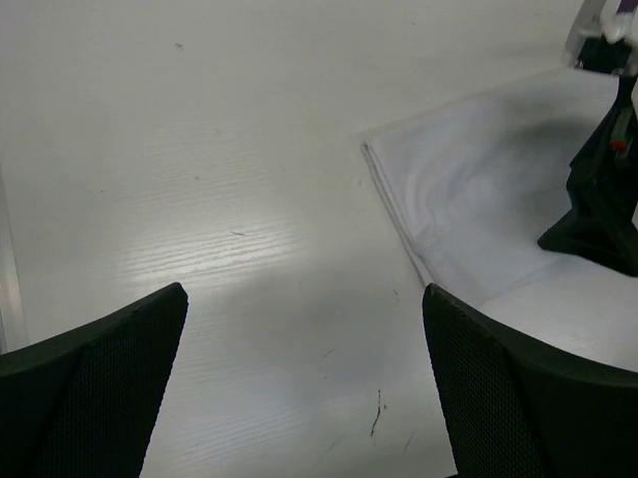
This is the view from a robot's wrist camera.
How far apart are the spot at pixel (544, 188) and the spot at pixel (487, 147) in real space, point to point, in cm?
The spot at pixel (544, 188) and the spot at pixel (487, 147) are 6.8 centimeters apart.
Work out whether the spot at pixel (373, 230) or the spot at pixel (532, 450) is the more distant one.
Between the spot at pixel (532, 450) and the spot at pixel (373, 230), the one that lies farther from the camera is the spot at pixel (373, 230).
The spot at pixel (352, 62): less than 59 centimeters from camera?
Yes
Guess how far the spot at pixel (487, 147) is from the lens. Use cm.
As far as I can tell, the spot at pixel (487, 147) is 37.7 centimeters from the camera.
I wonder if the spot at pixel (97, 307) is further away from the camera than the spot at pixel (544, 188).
No
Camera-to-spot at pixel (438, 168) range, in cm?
The spot at pixel (438, 168) appears at a camera distance of 37.0 centimeters.
